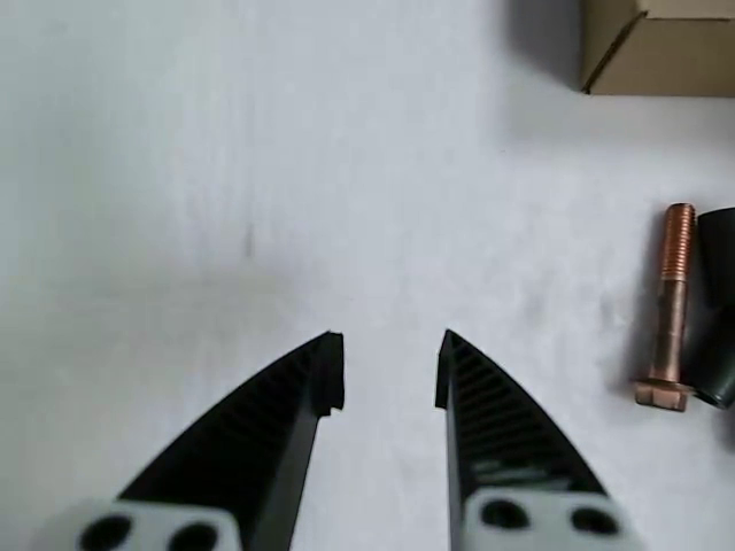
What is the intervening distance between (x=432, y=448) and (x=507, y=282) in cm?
6.9

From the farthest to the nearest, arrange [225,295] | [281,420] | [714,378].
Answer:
1. [225,295]
2. [714,378]
3. [281,420]

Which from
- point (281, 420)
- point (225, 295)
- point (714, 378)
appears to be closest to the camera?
point (281, 420)

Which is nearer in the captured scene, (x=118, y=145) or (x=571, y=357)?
(x=571, y=357)

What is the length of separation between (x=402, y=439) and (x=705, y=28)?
169mm

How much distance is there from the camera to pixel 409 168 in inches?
8.27

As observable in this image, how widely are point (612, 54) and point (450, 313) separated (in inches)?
4.21

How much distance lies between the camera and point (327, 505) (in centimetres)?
19.3

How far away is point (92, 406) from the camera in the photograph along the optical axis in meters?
0.206

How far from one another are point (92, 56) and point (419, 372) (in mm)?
198

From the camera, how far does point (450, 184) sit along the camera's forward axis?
20.7 centimetres

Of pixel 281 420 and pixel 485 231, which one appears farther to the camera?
pixel 485 231

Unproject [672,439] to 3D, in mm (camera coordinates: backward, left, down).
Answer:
(-186, -109, 59)

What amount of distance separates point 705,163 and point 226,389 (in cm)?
20.5

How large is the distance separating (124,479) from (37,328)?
0.071 m

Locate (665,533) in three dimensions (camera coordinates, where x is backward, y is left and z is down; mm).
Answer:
(-182, -105, 91)

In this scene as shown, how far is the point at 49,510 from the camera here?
201mm

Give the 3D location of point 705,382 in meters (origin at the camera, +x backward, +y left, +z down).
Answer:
(-0.174, -0.113, 0.036)

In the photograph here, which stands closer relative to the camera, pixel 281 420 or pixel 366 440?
pixel 281 420

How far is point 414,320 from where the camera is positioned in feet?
0.658

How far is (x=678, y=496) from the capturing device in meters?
0.184

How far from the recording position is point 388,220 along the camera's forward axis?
8.16 inches

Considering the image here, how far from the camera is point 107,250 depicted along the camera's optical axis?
0.707ft
